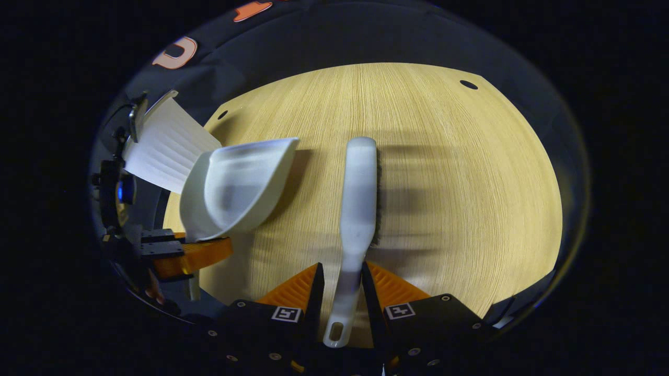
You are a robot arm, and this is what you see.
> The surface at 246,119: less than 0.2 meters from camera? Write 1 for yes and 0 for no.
0
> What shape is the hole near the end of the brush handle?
The hole is an elongated oval.
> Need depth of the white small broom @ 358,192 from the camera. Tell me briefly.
Close to 0.16 meters.
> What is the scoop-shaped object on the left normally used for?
Collecting swept-up dirt
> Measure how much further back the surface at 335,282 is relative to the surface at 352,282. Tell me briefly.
by 0.04 meters
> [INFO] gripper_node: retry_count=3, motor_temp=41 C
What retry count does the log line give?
The log line gives a retry count of 3.
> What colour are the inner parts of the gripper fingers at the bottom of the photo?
Orange
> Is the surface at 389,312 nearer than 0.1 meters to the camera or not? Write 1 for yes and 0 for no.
1
